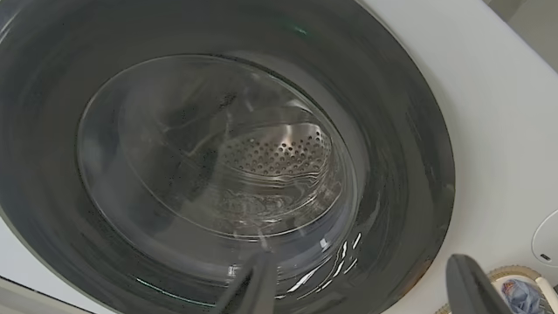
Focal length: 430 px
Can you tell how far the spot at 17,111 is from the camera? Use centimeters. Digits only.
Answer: 42.3
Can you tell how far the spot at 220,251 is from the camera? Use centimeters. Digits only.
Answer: 55.9
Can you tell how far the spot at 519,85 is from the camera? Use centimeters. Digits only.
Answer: 38.4
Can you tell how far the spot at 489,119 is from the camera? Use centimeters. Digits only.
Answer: 40.5
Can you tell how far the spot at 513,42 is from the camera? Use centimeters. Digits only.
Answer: 36.5
